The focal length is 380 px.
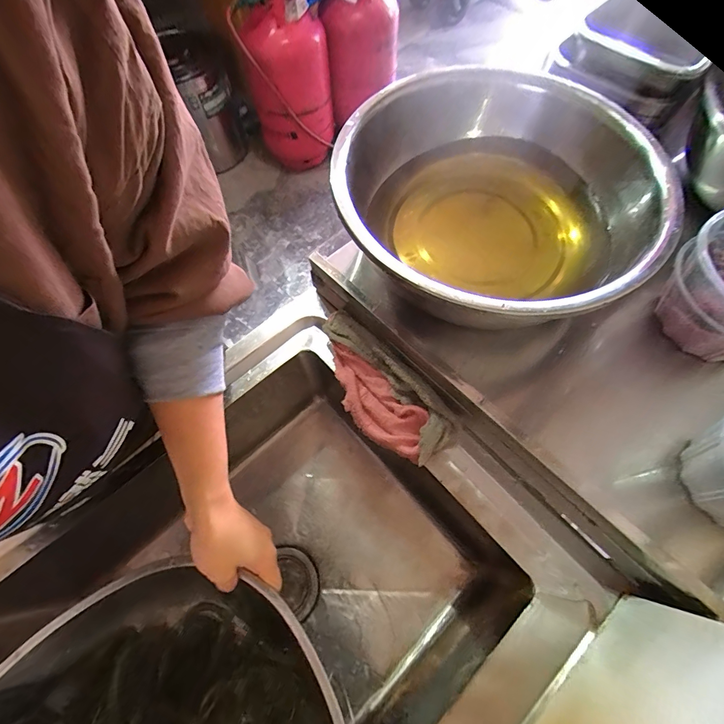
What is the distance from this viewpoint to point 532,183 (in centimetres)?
55.2

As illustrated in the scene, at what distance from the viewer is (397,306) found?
508 millimetres

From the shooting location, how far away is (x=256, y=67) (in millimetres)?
1399

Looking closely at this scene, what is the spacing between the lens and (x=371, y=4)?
4.564 ft

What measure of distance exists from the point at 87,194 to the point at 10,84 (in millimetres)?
45

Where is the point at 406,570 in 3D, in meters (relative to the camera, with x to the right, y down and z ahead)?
(0.070, 0.323, 0.594)

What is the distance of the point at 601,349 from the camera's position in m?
0.621

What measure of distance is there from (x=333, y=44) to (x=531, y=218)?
142.9 centimetres

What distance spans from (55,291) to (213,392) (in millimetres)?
162

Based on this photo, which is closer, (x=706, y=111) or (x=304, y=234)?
(x=706, y=111)

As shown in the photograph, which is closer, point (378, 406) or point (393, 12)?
point (378, 406)

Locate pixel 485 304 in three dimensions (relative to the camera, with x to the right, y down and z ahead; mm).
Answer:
(119, -55, 370)

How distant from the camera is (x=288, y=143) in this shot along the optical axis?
1671 mm

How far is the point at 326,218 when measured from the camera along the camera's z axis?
1.582m

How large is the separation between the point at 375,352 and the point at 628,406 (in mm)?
491

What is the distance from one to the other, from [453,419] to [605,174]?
42.1cm

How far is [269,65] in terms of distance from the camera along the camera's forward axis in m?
1.403

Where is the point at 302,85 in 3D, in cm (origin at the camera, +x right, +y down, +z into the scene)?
(-22.7, -106.2, 147.1)

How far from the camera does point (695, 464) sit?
15.08 inches

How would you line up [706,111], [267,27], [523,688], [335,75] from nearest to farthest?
[523,688] < [706,111] < [267,27] < [335,75]

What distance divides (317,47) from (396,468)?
1578 millimetres

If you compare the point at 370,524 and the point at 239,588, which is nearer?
the point at 239,588

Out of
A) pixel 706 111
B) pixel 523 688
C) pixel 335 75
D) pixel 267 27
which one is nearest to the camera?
pixel 523 688
